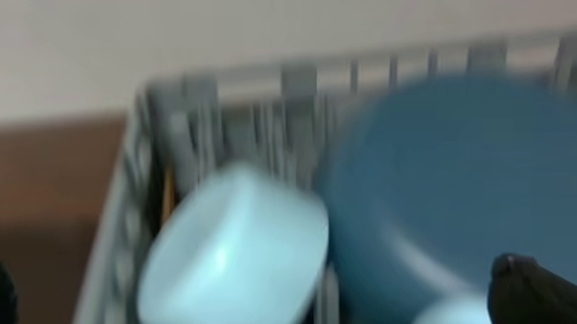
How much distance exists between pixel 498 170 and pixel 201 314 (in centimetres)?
16.5

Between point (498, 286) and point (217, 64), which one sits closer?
point (498, 286)

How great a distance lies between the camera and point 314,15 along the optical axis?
59.2cm

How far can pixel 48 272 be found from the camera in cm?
36.3

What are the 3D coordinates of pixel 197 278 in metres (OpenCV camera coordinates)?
(-0.041, 0.051, 0.214)

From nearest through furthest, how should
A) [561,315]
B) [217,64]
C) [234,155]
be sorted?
[561,315] < [234,155] < [217,64]

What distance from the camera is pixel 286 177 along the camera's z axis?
18.15 inches

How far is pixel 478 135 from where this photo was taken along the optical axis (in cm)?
27.3

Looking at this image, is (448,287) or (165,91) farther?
(165,91)

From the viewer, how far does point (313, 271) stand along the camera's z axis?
227mm

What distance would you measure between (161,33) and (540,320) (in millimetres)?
560

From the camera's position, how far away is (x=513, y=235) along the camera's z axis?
23.8cm

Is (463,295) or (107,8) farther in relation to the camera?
(107,8)

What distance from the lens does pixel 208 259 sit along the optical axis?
216 millimetres

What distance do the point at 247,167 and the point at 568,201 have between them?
0.942ft

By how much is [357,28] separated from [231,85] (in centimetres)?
22.8

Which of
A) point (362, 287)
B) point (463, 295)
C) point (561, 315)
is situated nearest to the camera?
point (561, 315)

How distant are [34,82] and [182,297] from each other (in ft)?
1.601

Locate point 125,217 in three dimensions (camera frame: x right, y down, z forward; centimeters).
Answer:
(-9.9, 3.4, 28.9)

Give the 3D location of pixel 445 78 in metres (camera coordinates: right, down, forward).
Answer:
(0.096, -0.052, 0.305)

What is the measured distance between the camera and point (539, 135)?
272 millimetres

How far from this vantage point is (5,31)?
0.547m

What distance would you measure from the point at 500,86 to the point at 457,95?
2.7 centimetres
